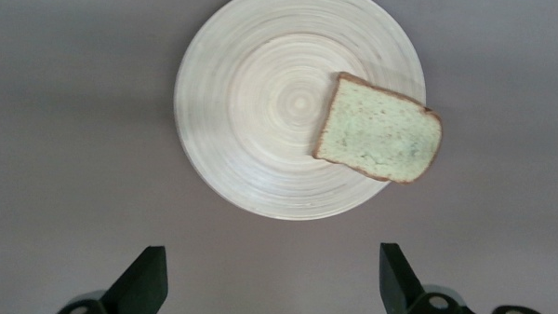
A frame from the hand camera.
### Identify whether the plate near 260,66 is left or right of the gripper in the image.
Left for the plate near 260,66.

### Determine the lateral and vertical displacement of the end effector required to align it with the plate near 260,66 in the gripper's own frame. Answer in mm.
It's 35mm left and 97mm up.

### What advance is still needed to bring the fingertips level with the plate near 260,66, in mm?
287mm ahead.

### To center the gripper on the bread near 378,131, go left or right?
Right.

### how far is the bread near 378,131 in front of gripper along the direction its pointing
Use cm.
Roughly 28.3cm ahead of the tips.

